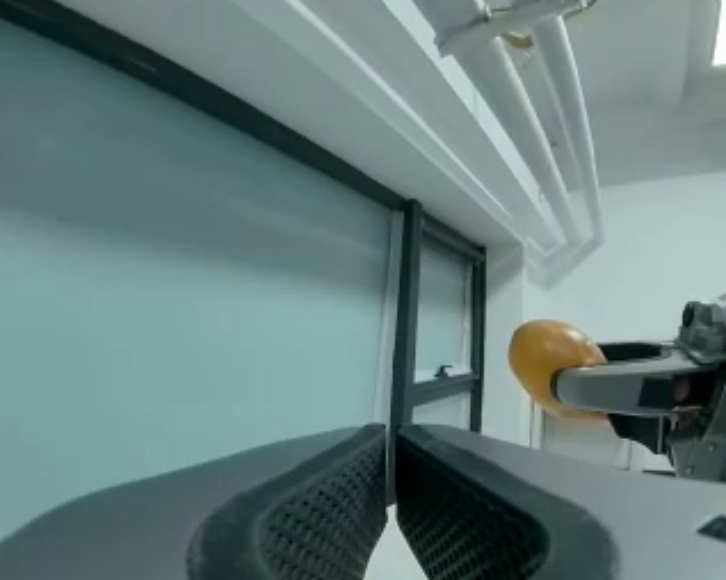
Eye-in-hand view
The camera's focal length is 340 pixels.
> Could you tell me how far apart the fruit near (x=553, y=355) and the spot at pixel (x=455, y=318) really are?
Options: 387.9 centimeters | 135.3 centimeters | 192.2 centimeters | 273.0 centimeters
192.2 centimeters
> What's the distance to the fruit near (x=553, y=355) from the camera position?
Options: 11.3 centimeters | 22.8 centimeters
22.8 centimeters
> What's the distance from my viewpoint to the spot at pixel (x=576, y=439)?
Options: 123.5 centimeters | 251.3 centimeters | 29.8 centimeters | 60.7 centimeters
251.3 centimeters
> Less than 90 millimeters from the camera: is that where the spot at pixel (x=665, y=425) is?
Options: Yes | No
No
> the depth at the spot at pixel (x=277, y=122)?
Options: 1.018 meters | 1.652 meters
1.018 meters
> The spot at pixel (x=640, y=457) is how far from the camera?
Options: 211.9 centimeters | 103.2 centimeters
211.9 centimeters
